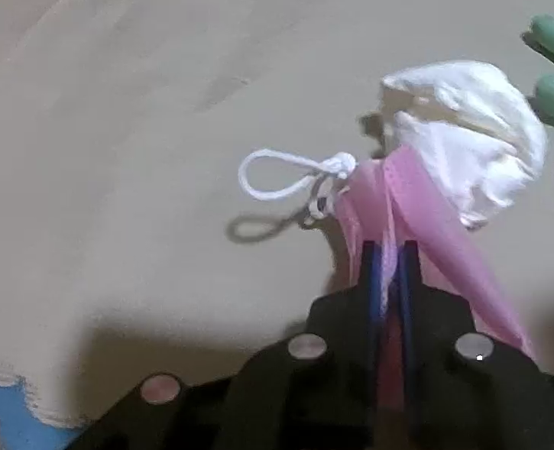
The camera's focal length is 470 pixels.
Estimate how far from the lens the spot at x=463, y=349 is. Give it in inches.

3.1 inches.

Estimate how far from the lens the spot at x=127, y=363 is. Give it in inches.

6.1 inches.

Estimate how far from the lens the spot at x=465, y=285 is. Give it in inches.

4.5 inches.

